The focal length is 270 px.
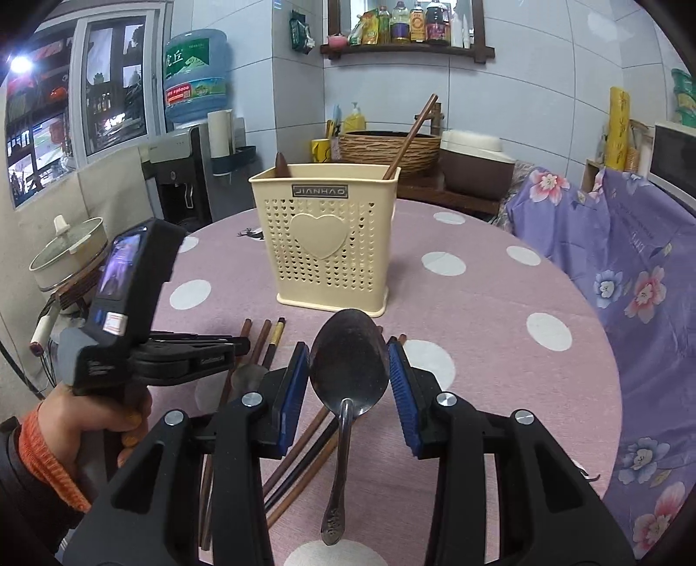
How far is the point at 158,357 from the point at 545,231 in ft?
2.702

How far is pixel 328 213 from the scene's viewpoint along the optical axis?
23.8 centimetres

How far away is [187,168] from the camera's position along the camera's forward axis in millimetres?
756

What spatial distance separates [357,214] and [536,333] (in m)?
0.253

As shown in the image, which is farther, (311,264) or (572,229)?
(572,229)

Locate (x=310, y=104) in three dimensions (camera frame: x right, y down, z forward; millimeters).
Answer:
(-171, -790, 1001)

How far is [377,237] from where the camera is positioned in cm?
24.3

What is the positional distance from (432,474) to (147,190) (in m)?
1.271

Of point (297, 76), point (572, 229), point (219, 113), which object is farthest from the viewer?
point (297, 76)

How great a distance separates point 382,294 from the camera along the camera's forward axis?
0.951 ft

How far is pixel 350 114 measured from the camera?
1.056 meters

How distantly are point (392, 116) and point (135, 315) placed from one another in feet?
4.057

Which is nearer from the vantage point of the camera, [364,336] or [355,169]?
[364,336]

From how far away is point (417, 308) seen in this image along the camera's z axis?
312 millimetres

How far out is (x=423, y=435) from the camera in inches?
2.54

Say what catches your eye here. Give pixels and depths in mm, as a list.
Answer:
- cream perforated plastic holder (324, 244): 258 mm

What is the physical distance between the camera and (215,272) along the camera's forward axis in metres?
0.385

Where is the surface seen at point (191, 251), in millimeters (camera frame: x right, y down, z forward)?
(-301, -57, 449)
